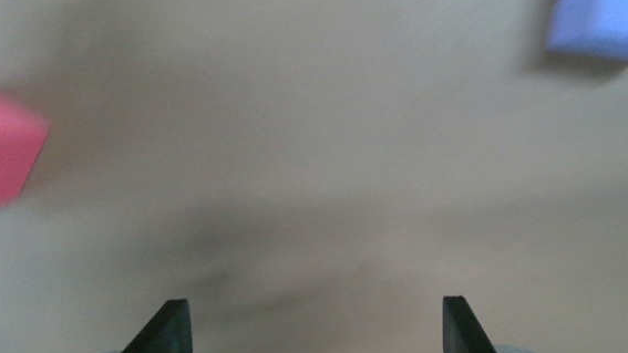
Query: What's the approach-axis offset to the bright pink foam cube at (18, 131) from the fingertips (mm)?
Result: 123 millimetres or so.
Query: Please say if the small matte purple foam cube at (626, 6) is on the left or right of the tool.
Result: From what I can see, right.
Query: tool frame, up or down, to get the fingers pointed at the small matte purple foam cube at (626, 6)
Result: You'd move up.
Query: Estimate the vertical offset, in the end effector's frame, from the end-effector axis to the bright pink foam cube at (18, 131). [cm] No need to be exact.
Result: Shift 6 centimetres up.
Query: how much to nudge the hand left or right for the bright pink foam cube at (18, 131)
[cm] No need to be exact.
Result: Around 20 centimetres to the left.
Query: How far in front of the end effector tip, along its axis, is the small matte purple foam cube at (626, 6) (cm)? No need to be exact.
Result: 6 centimetres in the pointing direction.
